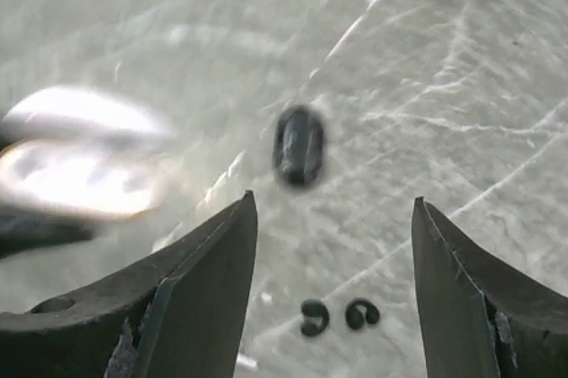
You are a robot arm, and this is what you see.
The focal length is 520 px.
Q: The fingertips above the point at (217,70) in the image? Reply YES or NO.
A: NO
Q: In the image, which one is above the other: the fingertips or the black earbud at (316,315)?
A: the fingertips
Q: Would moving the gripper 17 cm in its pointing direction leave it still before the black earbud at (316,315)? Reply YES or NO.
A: NO
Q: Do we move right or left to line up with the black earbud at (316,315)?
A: left
